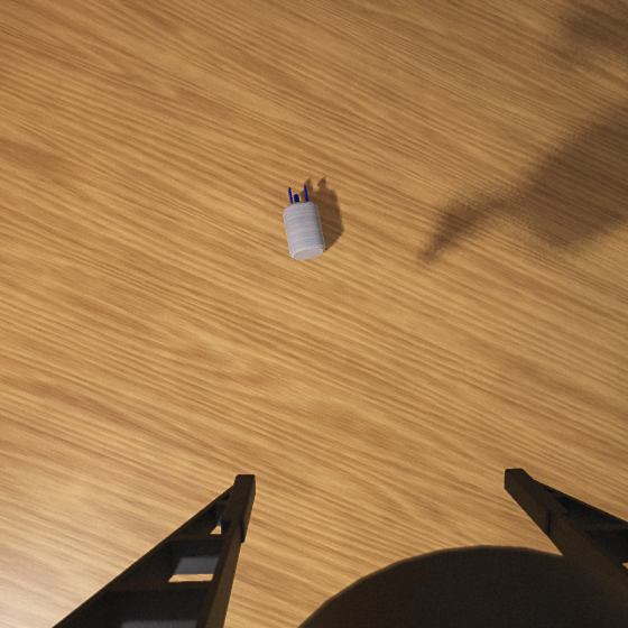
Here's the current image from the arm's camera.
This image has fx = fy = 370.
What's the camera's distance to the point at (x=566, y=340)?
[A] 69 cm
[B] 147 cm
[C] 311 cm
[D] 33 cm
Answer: D
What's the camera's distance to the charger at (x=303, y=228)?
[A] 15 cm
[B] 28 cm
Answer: B
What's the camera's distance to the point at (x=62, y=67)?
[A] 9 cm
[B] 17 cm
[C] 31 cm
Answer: C
